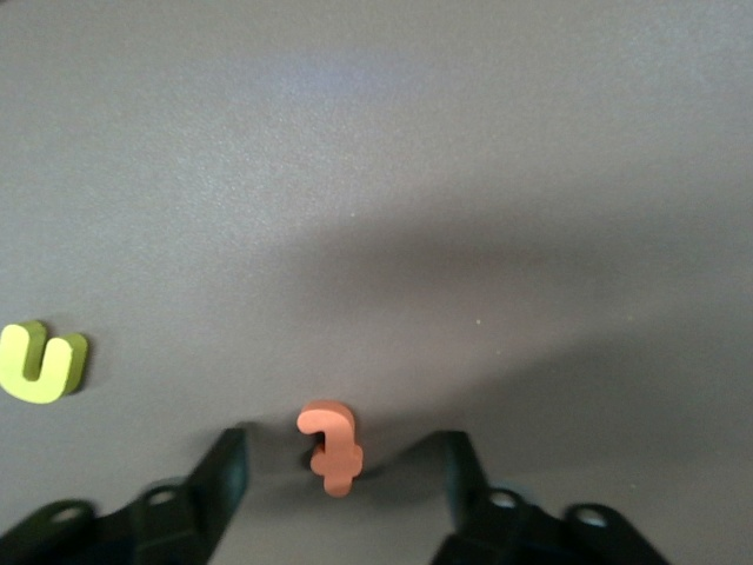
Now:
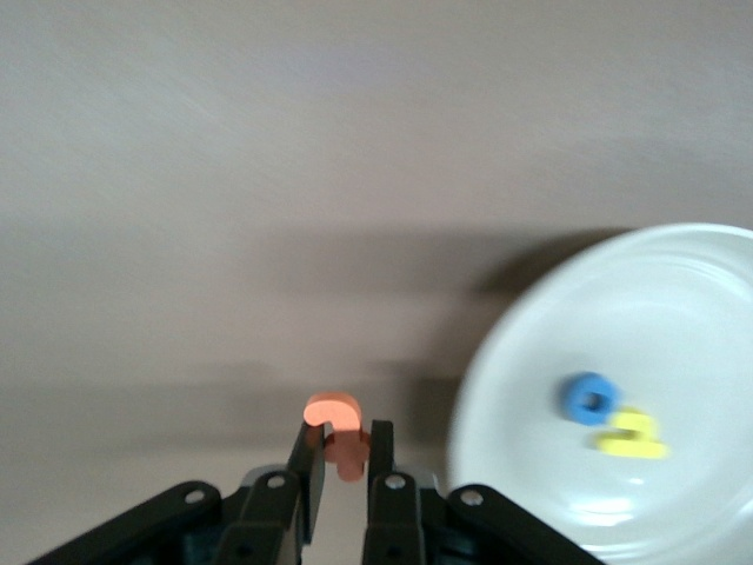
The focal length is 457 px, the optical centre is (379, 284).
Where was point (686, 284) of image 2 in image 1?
out of view
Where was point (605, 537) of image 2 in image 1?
out of view
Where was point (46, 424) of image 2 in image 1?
[646, 332]
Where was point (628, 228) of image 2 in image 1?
out of view
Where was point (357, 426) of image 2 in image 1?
moved
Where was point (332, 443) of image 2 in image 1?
on the gripper
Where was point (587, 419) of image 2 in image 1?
out of view
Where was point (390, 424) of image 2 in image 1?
on the gripper
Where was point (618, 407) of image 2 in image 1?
out of view
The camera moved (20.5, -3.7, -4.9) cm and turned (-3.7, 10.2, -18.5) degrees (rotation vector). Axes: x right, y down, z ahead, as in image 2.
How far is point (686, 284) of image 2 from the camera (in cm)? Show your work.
Same point in image 1: out of view, so can't triangulate
Depth ≈ 21.1 cm
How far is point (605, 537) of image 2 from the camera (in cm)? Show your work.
Same point in image 1: out of view, so can't triangulate
Depth ≈ 23.8 cm
